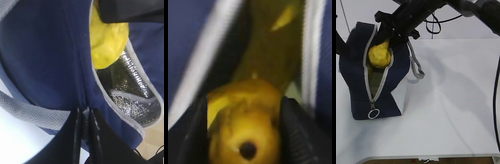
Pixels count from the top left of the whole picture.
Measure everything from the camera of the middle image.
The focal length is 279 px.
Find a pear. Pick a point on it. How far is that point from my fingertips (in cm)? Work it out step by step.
Where the fingertips would meet: at (242, 116), depth ≈ 12.1 cm
Pear: at (242, 151), depth ≈ 9.3 cm
Forward = object depth − fingertip depth = 9.3 − 12.1 = -2.8 cm
Right of the fingertips ≈ 0.0 cm
Down from the fingertips ≈ 0.5 cm
Straight-line distance = √(forward² + right² + down²) = √((-2.8)² + 0.0² + 0.5²) = 2.8 cm
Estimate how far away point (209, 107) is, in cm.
10.9
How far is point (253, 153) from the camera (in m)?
0.093
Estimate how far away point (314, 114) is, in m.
0.104
